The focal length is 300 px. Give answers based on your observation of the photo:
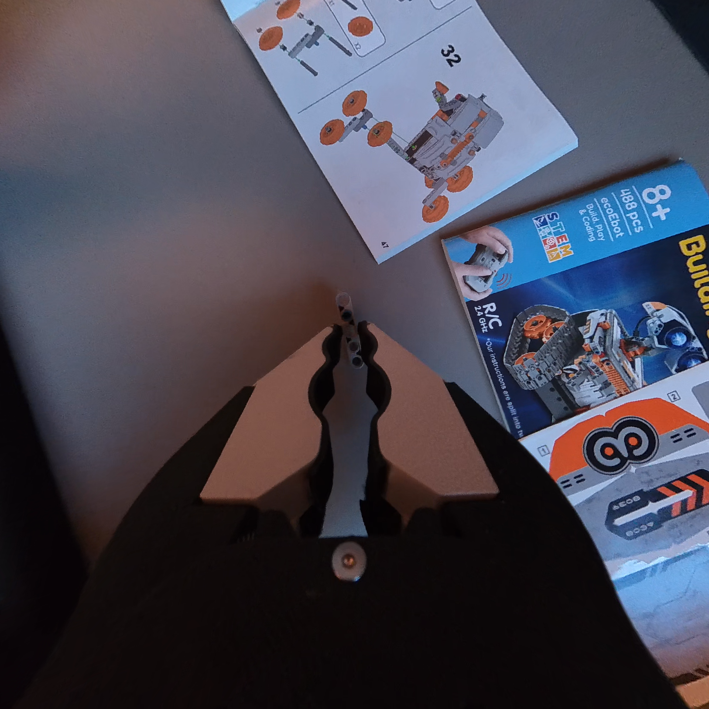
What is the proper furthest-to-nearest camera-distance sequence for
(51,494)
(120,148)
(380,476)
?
(120,148)
(51,494)
(380,476)

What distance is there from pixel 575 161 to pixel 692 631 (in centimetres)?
23.0

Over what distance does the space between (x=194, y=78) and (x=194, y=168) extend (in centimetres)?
6.1

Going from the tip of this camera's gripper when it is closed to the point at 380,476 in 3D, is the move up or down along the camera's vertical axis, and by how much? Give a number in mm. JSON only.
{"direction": "down", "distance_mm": 43}

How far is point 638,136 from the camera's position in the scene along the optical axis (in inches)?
6.16

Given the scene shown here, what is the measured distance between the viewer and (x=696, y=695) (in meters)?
0.13

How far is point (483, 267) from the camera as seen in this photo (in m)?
0.15

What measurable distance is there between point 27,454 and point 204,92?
0.24 m

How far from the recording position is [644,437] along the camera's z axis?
141 millimetres

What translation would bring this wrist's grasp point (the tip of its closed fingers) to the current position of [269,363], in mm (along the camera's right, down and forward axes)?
(-46, 18, 13)

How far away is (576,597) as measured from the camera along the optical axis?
4.9 centimetres

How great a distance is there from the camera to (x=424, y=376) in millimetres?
100

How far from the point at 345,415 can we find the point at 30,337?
7.88 inches

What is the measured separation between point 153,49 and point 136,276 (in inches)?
5.97

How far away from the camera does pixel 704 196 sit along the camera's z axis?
0.14m

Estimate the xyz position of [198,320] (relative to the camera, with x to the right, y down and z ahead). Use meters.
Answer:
(-0.091, -0.020, 0.173)

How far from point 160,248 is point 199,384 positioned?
0.284ft

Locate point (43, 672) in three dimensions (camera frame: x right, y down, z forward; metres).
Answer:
(-0.045, 0.046, 0.043)

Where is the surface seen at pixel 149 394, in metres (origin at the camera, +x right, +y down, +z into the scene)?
(-0.118, 0.023, 0.172)

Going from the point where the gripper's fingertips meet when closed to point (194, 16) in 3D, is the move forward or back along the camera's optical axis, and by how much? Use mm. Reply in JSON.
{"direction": "forward", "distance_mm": 39}

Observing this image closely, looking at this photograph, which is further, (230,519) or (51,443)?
(51,443)

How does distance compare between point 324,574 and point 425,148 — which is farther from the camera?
point 425,148

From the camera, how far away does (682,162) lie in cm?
14.7

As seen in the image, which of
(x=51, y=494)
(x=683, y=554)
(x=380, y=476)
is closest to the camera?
(x=380, y=476)

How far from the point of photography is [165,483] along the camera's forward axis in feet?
0.22

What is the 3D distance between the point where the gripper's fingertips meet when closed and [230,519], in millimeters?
107
